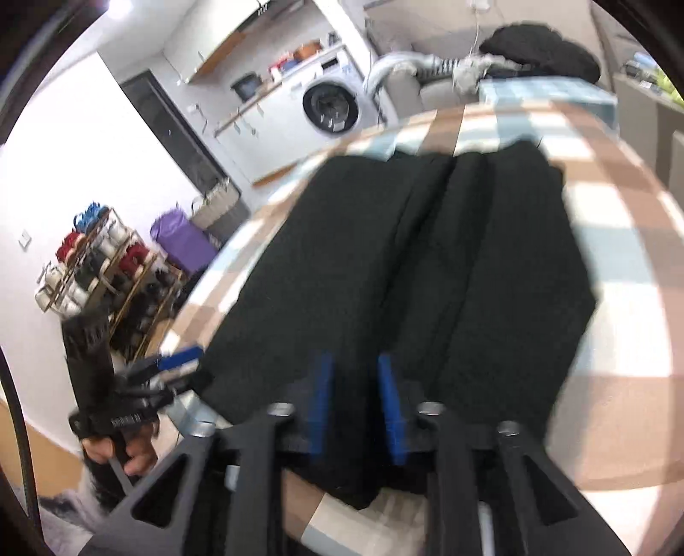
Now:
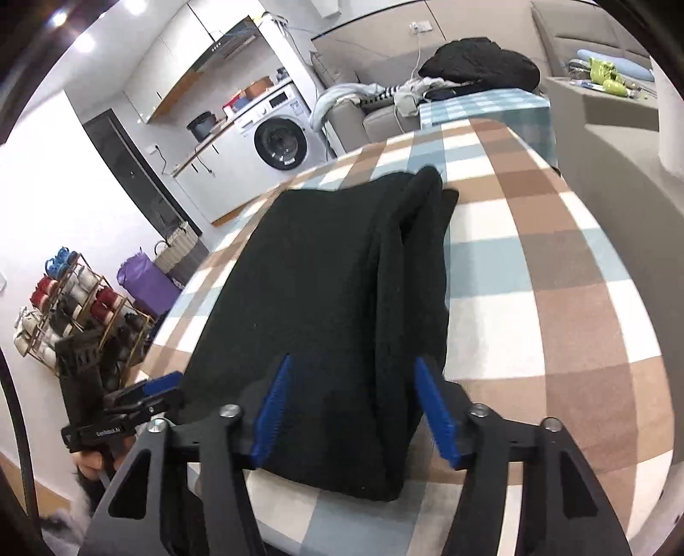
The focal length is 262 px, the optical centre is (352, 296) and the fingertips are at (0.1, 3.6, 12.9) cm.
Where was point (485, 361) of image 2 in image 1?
[610, 356]
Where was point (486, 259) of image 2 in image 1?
[608, 244]
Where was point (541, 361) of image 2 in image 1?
[667, 362]
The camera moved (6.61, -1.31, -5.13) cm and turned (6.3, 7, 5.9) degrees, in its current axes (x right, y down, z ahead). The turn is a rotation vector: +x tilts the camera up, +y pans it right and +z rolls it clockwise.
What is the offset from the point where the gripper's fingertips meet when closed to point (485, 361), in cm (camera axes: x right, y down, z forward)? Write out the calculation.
Same point in image 1: (610, 356)
Lens distortion: too large to triangulate
Depth by eye ≈ 15.4 cm
Right of the camera ≈ 8.8 cm
Down from the camera ≈ 4.4 cm
Offset = (right, down, depth) - fingertips = (8.8, 4.4, 15.4) - (0.1, 3.6, 12.9) = (8.7, 0.8, 2.5) cm
Would closing now pinch that exact spot? no
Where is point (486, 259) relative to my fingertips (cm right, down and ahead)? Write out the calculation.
Same point in image 1: (608, 244)
Lens distortion: too large to triangulate
Depth by eye ≈ 20.6 cm
Right of the camera ≈ 11.7 cm
Down from the camera ≈ -3.2 cm
Offset = (right, down, depth) - fingertips = (11.7, -3.2, 20.6) - (0.1, 3.6, 12.9) = (11.6, -6.8, 7.7) cm
Would closing now pinch that exact spot? no
